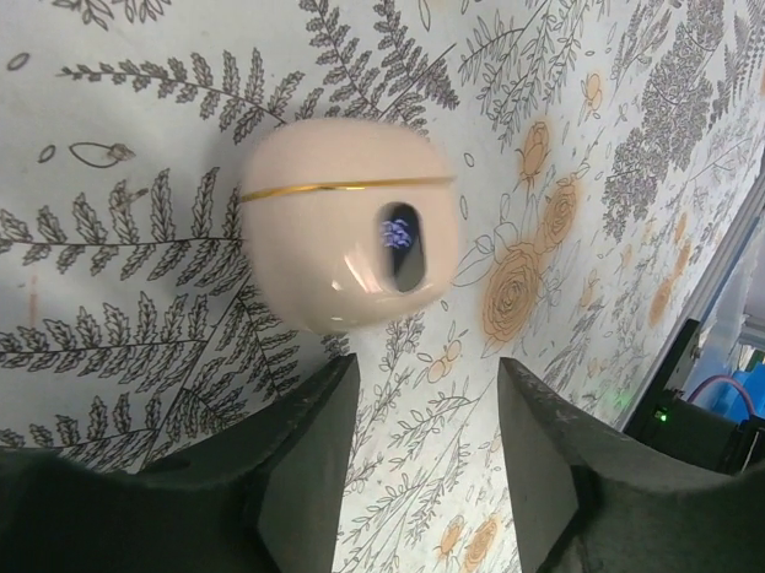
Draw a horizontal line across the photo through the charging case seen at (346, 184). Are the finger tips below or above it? below
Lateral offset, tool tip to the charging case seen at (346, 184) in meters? 0.014 left
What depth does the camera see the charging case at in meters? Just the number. 0.102
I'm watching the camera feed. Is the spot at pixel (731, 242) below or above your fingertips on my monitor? above
